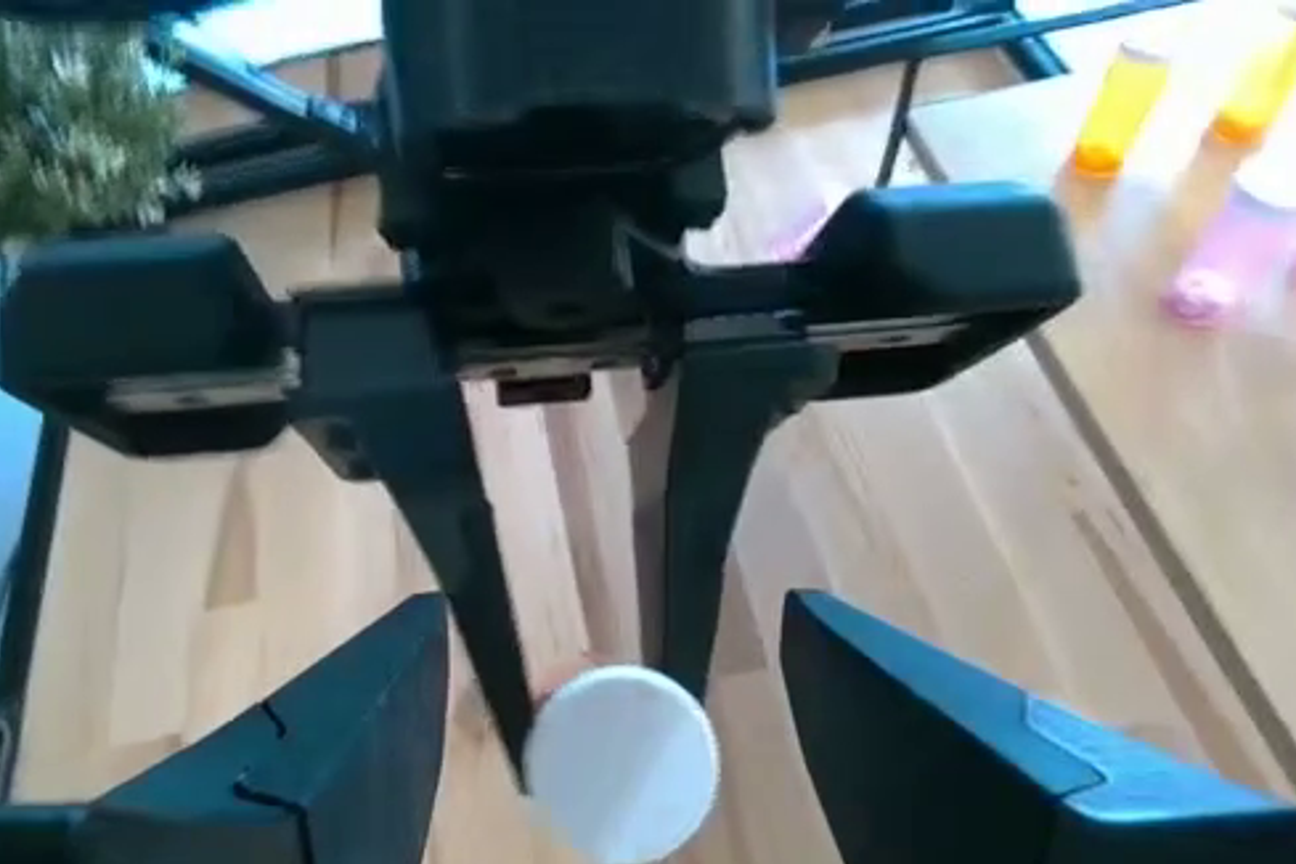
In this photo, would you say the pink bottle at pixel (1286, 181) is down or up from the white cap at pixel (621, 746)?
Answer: up
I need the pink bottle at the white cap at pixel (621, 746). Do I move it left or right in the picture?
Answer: left
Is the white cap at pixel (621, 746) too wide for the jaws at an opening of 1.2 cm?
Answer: yes
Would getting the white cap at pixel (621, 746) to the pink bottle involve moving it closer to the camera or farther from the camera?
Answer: farther
